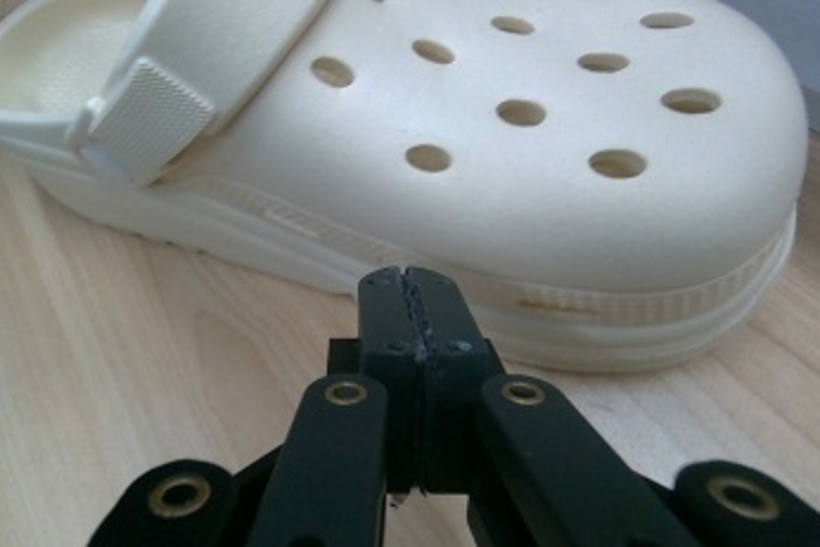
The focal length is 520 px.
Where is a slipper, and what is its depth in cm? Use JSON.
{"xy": [539, 147], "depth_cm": 10.6}
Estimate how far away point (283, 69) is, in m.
0.135
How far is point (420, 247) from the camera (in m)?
0.121
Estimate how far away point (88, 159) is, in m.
0.161
